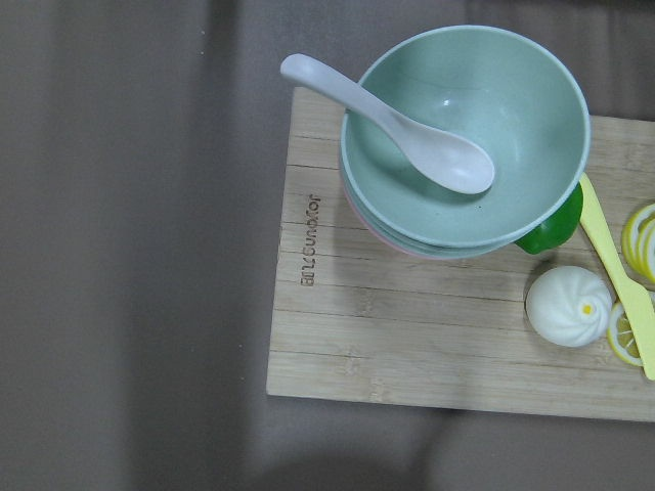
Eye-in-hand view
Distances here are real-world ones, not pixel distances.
### Can you estimate how far the spot at pixel column 351, row 213 is from the spot at pixel column 148, row 362? Tell me briefly.
It's about 19.6 centimeters.

### Depth-wise, which is further back, the spot at pixel column 632, row 228 or the spot at pixel column 487, row 231? Tell me briefly.
Looks like the spot at pixel column 632, row 228.

### From the camera, how far is the spot at pixel column 355, row 434? Tell me briefly.
About 37.0 centimeters.

### Depth to the spot at pixel column 58, row 265, please. Tell me briefly.
Roughly 37.0 centimeters from the viewpoint.

### distance from the spot at pixel column 487, row 231 to the spot at pixel column 565, row 407? Tell me briefly.
Close to 18.3 centimeters.

